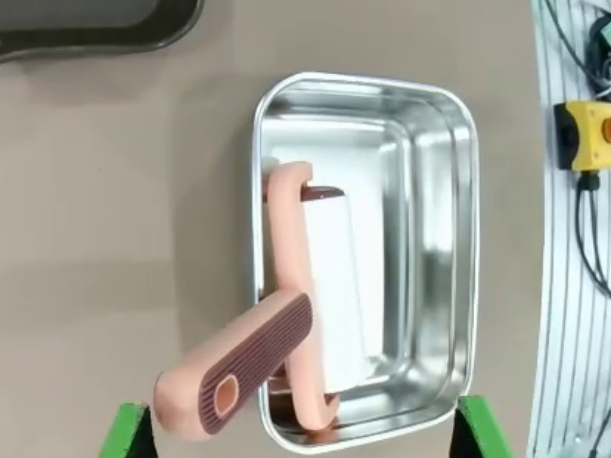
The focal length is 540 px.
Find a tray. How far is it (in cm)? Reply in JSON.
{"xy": [393, 142], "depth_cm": 31.7}
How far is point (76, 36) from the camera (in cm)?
23.2
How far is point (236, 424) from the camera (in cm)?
30.3
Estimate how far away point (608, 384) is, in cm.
66.4
